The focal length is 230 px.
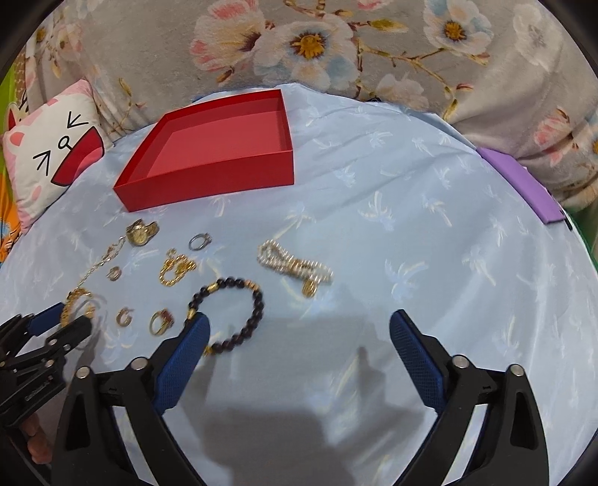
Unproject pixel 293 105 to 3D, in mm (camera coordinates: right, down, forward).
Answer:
(-13, -279, 382)

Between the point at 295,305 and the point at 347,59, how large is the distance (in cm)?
47.7

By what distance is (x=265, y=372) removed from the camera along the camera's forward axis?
136 millimetres

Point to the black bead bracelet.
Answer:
(258, 303)

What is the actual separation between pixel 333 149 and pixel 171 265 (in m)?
0.267

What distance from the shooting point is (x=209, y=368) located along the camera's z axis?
13.6cm

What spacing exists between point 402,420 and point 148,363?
0.145m

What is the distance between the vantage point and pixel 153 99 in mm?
407

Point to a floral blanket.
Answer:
(310, 49)

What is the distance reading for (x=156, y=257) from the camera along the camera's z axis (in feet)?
0.666

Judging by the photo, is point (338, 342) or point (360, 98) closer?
point (338, 342)

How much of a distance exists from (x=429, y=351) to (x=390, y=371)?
7.2 cm

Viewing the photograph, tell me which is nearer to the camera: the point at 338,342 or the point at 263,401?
the point at 263,401

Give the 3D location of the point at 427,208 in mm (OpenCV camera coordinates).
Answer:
(152, -51, 244)

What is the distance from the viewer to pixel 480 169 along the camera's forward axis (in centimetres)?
32.3

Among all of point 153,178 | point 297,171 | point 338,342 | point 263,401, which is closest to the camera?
point 263,401

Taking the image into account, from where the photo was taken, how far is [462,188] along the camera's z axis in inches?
10.92

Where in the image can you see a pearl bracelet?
[292, 264]

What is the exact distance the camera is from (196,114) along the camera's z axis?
0.366 m

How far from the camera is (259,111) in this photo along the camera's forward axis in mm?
390
